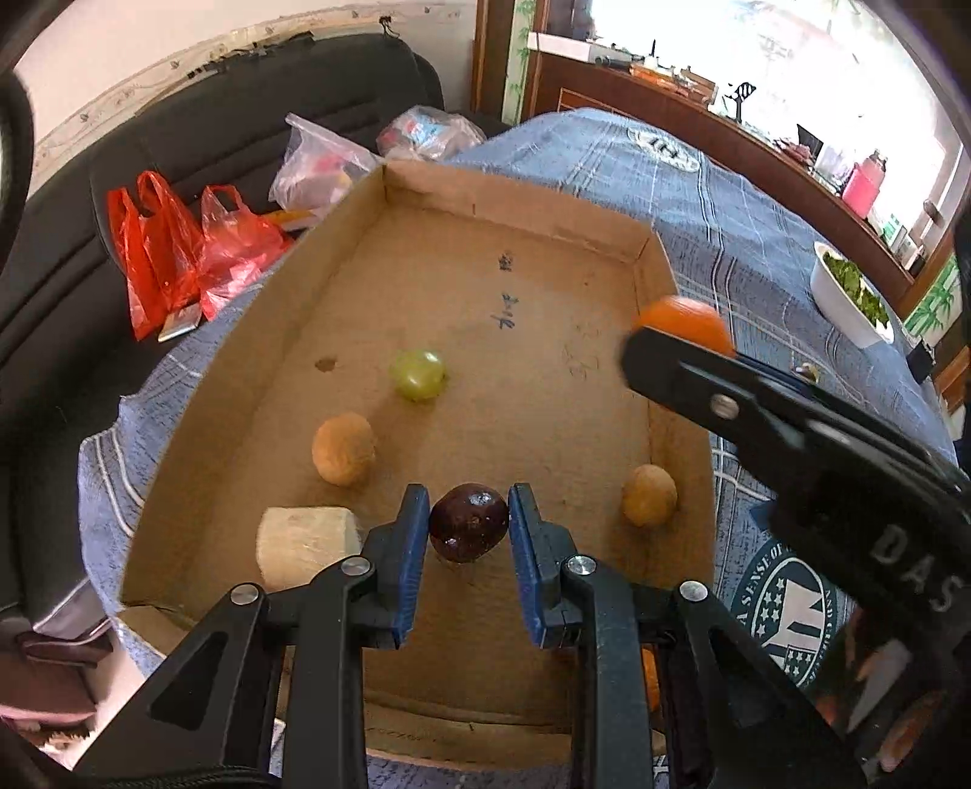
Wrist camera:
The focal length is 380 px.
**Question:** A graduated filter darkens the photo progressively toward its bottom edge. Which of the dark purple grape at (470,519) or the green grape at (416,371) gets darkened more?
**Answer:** the dark purple grape

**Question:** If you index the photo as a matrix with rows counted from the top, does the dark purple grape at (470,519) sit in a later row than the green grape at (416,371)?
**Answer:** yes

